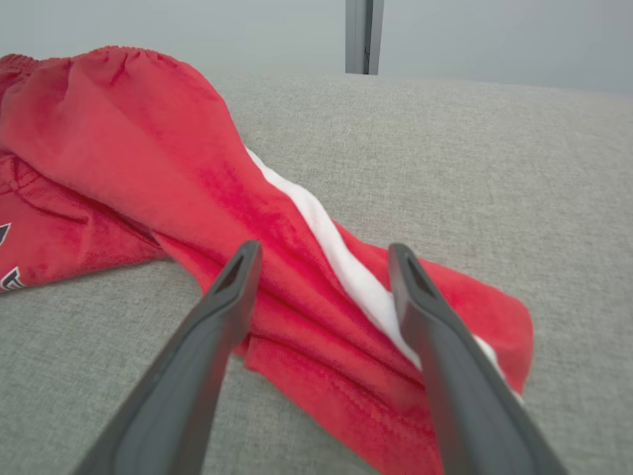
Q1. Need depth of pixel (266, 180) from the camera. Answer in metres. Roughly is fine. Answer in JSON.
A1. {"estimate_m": 0.16}

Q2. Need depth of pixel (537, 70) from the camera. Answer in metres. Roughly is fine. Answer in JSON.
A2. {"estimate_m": 0.52}

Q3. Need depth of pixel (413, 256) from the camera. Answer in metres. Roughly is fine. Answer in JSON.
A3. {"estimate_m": 0.10}

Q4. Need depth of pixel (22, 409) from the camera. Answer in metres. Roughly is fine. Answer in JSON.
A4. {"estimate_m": 0.12}

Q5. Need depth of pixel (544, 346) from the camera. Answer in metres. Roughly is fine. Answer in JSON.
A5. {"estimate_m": 0.12}

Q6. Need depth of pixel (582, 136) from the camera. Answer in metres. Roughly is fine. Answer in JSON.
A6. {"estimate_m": 0.22}

